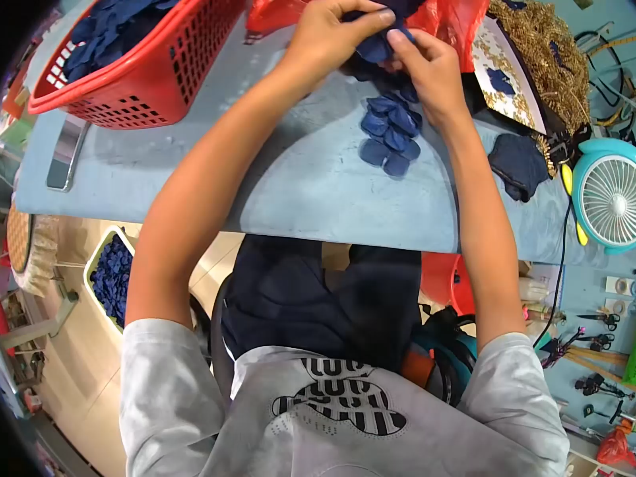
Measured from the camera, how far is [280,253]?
1.296 ft

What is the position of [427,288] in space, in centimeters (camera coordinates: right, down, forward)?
(50.4, 23.2, 103.1)

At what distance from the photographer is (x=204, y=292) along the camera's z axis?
895 millimetres

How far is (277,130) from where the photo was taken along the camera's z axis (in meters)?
0.219

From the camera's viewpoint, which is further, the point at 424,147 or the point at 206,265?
the point at 206,265

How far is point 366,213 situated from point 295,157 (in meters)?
0.089

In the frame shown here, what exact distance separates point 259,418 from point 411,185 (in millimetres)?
279

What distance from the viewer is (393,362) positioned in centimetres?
38.4

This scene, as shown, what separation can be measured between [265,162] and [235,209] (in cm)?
5.2

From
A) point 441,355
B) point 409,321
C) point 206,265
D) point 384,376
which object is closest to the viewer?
point 384,376

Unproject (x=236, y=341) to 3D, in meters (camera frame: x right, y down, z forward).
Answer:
(-0.145, 0.177, 0.382)

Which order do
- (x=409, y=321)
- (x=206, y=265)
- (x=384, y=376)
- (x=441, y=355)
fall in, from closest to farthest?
1. (x=384, y=376)
2. (x=441, y=355)
3. (x=409, y=321)
4. (x=206, y=265)

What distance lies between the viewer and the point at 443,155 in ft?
0.828

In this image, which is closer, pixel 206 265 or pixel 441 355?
pixel 441 355

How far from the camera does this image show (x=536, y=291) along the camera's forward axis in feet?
3.018

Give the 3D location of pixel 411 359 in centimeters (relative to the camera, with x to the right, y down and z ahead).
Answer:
(17.0, 22.7, 39.1)

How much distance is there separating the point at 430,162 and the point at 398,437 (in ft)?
0.938

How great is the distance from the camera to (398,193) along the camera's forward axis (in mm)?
242

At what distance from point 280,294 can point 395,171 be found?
0.811 ft

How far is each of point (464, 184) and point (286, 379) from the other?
11.48 inches

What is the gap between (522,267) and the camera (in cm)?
108.1

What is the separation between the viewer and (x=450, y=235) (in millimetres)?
257

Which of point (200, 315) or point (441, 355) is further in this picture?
point (200, 315)
